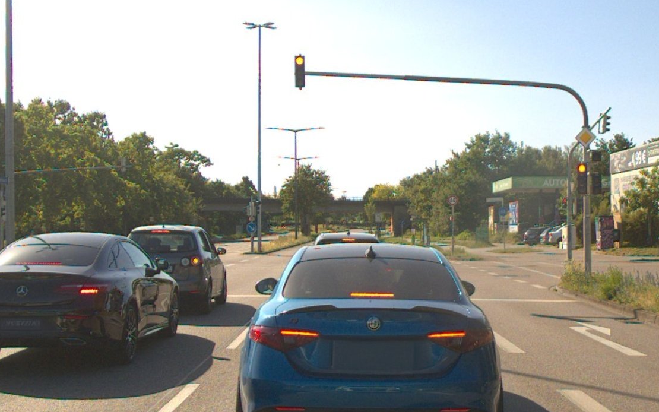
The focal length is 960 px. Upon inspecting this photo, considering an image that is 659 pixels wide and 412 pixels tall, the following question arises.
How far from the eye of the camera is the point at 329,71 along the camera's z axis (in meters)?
26.1

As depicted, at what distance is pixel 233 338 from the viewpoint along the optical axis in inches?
536

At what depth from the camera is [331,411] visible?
19.7ft

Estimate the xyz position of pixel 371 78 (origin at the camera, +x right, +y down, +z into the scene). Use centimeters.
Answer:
(116, -331, 2625)

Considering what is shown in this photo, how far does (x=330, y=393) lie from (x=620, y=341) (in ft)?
29.4

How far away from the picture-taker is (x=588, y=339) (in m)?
14.1

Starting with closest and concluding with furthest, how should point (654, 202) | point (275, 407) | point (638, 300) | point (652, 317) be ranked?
point (275, 407) → point (652, 317) → point (638, 300) → point (654, 202)

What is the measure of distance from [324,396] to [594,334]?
9.82m

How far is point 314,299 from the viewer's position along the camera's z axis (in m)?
6.39

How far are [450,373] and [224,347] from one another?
6.93m

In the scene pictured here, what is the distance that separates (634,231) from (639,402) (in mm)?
49092

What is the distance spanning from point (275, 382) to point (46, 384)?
4.37 meters

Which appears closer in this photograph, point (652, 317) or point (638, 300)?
point (652, 317)

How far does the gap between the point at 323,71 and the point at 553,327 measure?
12.2m

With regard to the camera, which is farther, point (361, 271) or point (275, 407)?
point (361, 271)

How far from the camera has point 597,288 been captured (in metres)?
22.9

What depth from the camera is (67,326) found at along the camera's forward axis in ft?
33.1

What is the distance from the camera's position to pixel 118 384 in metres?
9.60

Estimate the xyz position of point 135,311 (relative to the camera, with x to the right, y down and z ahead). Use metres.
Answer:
(-2.27, 1.18, 11.33)

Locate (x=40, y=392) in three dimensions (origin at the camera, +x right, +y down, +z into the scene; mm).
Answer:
(-2712, 1664, 9087)

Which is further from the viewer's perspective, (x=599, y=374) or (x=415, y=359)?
(x=599, y=374)

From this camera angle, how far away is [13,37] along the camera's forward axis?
2783 centimetres

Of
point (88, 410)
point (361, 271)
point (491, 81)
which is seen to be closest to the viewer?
point (361, 271)
